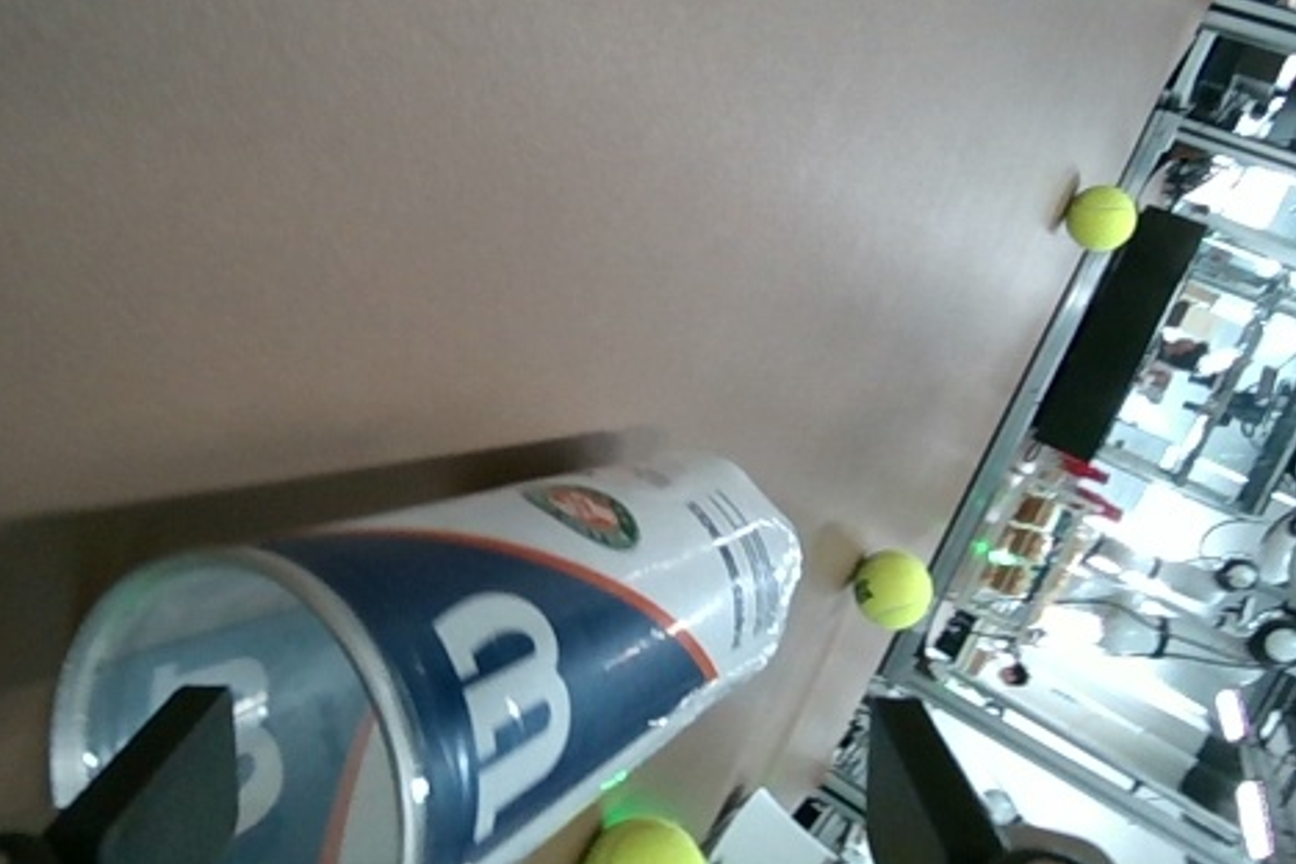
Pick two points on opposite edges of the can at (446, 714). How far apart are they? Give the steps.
Physical size: about 7.3 cm
Edges: (302, 535), (544, 835)
Size in the image = sqrt((544 - 302)^2 + (835 - 535)^2) = 385 px
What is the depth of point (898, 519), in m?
1.02
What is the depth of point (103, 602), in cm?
17.7
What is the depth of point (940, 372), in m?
0.86
